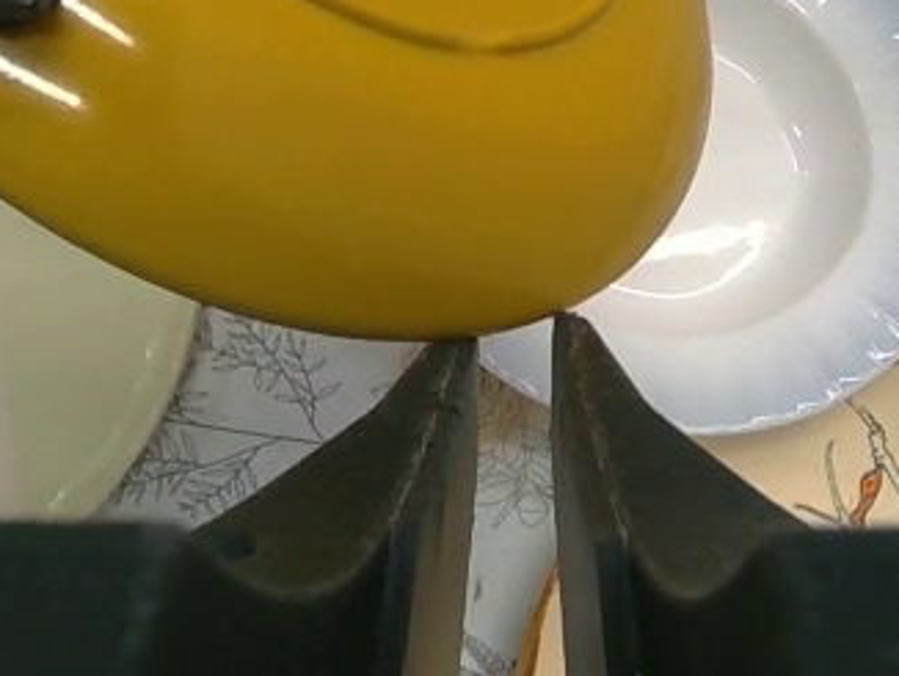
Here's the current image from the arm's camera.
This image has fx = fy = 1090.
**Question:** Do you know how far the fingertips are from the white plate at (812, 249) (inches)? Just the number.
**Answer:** 7.6

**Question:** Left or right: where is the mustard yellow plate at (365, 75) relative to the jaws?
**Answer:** left

